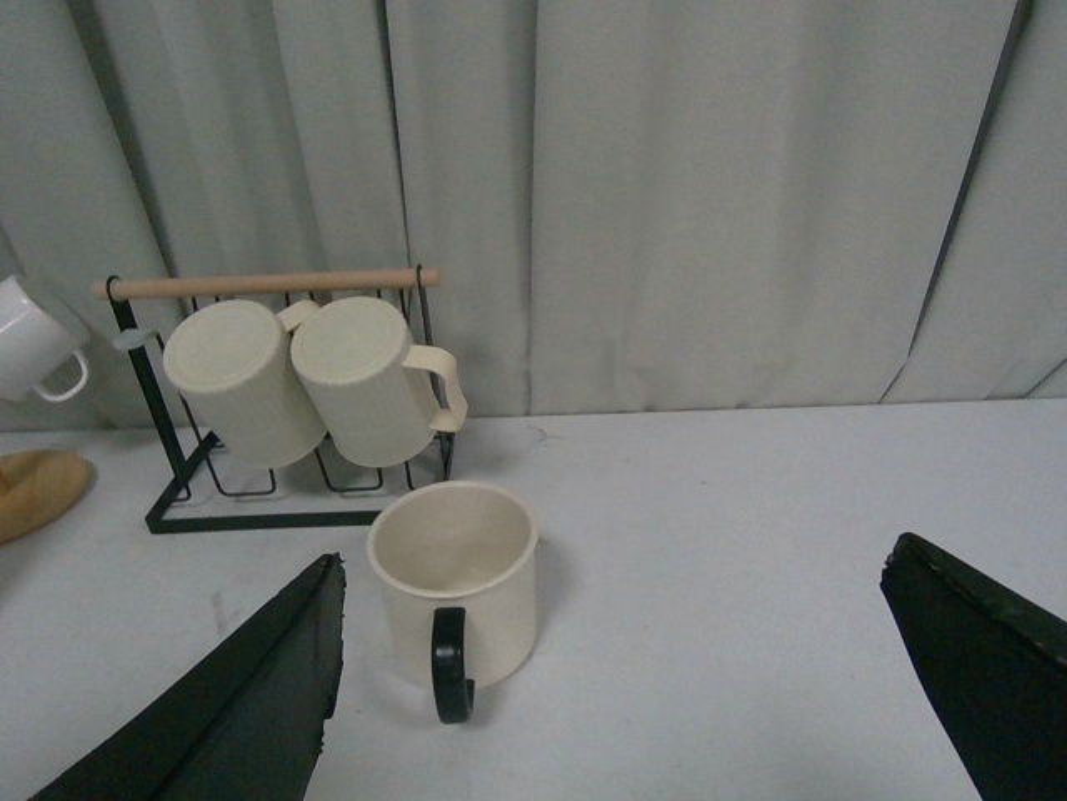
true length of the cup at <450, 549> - 4.7 inches
